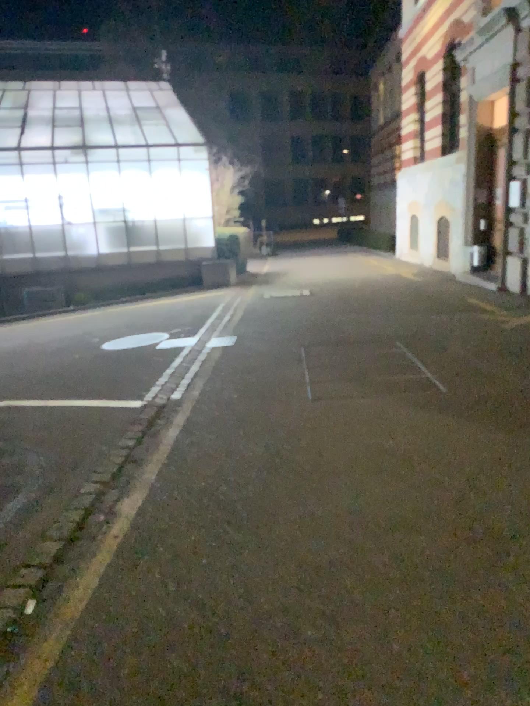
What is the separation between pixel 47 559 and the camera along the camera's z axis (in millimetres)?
2787

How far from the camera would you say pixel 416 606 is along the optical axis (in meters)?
2.24

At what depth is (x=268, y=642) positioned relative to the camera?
212cm

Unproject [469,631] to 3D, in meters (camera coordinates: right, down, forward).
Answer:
(0.74, 1.03, 2.09)

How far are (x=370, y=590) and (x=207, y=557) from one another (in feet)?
2.54

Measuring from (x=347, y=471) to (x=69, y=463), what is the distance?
1.87 metres

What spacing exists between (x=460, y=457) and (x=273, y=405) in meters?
1.76

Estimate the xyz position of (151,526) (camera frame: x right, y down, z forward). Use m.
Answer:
(-0.59, 0.95, 3.04)

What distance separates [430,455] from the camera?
3.64m

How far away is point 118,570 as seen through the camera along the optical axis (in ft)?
8.73

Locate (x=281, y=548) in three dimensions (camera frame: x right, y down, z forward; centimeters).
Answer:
(8, 95, 272)

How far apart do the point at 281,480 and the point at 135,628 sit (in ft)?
4.56

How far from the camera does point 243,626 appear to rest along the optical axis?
2.22 m

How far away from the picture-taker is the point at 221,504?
3219mm

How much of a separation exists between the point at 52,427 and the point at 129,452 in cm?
90

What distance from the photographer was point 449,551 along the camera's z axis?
2590 mm

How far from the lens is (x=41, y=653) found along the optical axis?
84.4 inches
